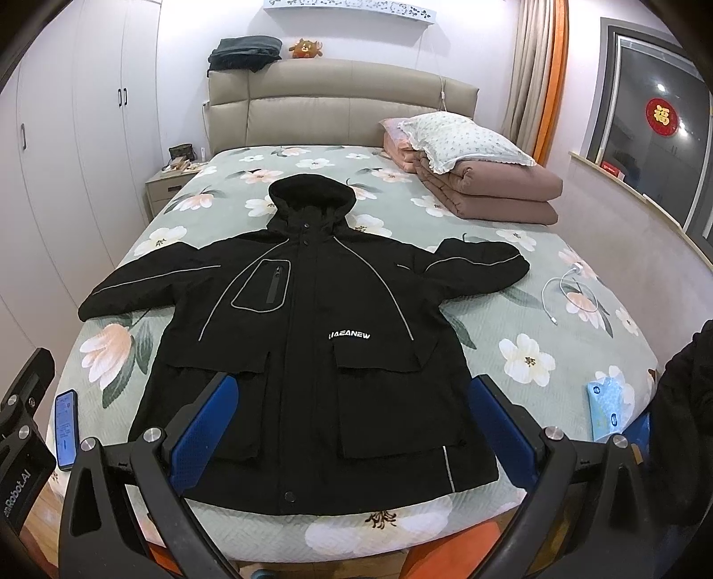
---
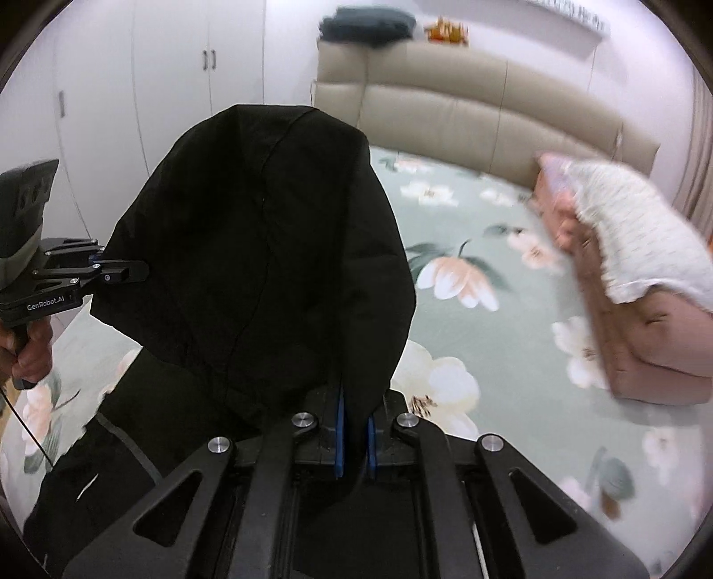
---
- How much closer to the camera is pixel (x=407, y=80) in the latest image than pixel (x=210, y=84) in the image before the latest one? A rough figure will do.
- 9 in
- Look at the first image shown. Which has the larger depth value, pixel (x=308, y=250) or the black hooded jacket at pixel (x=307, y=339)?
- pixel (x=308, y=250)
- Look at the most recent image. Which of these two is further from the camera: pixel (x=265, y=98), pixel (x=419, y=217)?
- pixel (x=265, y=98)
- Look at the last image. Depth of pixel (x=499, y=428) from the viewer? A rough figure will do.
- around 13 in
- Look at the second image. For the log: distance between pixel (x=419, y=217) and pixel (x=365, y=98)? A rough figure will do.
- around 33 in
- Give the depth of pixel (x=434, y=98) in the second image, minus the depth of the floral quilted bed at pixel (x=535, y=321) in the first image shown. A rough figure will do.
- 16 in
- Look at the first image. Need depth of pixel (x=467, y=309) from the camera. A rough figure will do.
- around 23 in
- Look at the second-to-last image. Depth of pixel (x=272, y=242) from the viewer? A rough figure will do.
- around 26 in
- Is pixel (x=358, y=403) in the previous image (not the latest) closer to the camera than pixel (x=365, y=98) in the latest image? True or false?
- true
